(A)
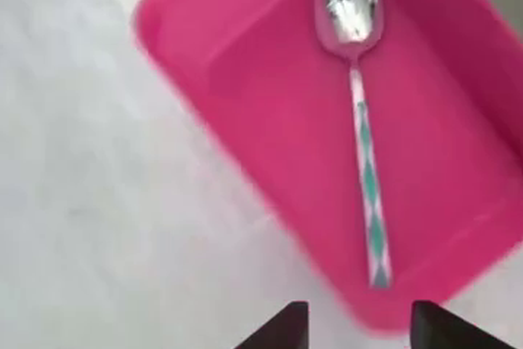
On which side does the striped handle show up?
Right
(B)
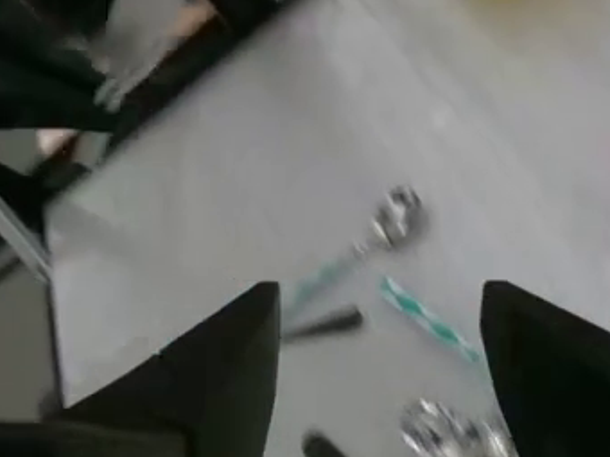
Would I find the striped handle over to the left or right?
Right
